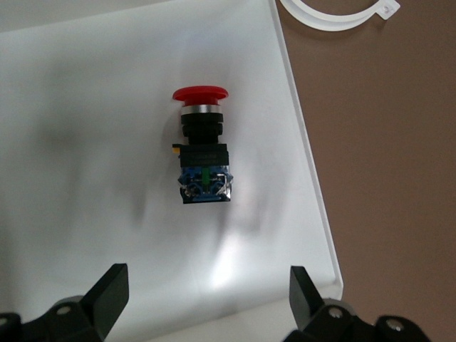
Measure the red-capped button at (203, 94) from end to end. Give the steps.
True size ≈ 3.9 cm
Edges: (172, 96), (228, 94)
Size in pixels = √((228 − 172)² + (96 − 94)²) = 56 px
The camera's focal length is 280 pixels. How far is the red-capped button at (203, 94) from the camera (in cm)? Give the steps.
Depth = focal length × true size ÷ size in pixels = 280 × 3.9 ÷ 56 = 19.5 cm
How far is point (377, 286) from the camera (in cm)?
36.2
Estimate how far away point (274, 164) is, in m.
0.22
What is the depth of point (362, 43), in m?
0.35
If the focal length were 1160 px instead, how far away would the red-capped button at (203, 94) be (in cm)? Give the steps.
Depth = focal length × true size ÷ size in pixels = 1160 × 3.9 ÷ 56 = 80.8 cm
